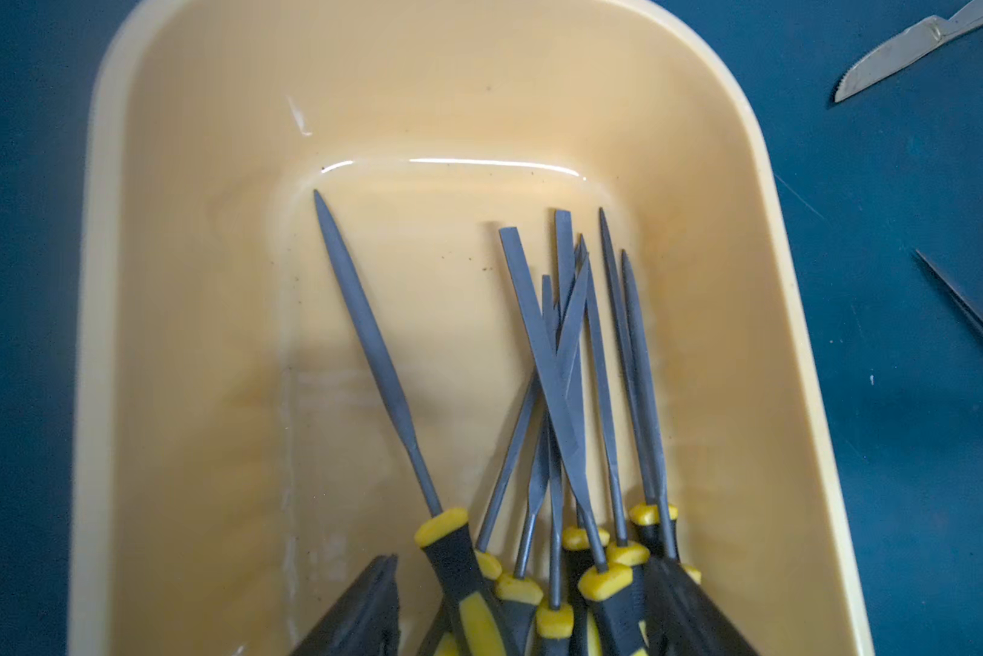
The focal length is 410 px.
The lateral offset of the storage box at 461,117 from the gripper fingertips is 24 mm to the left.
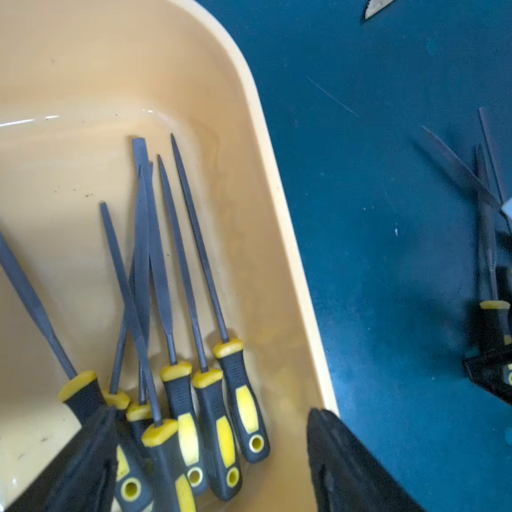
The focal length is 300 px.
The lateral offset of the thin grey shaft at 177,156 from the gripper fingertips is 22 mm to the left.
